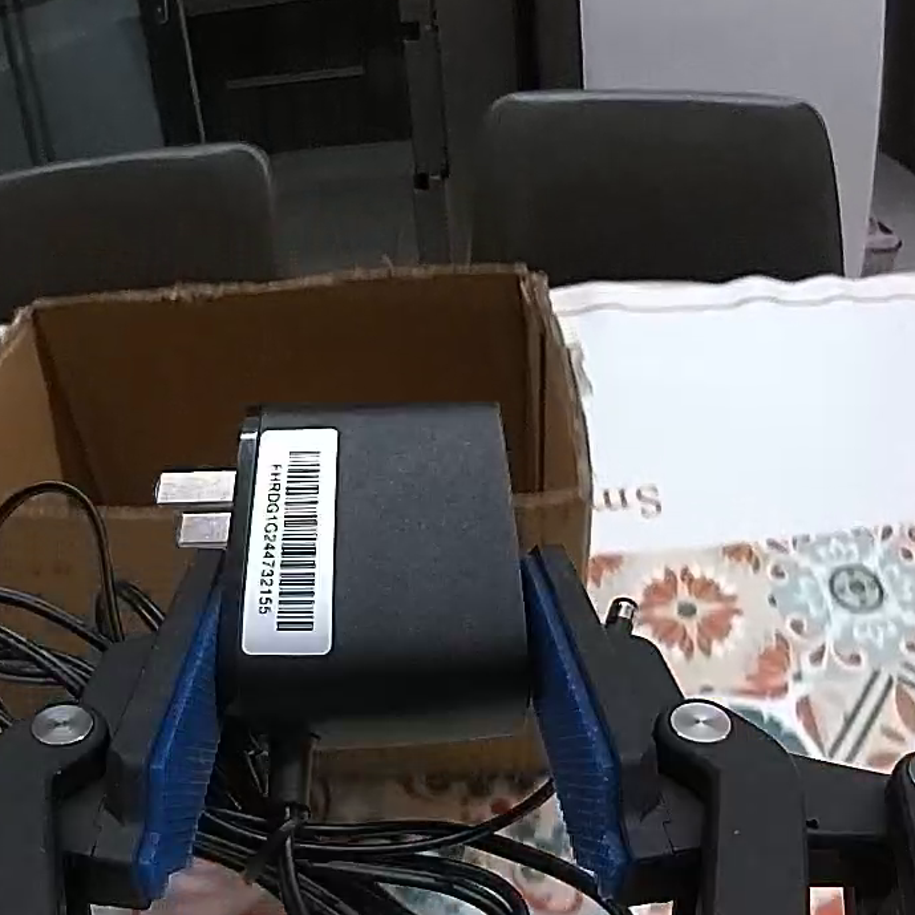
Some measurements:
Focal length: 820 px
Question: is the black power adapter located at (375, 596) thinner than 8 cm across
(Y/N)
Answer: Y

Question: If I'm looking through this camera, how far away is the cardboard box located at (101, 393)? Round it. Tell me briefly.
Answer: Approximately 37 cm.

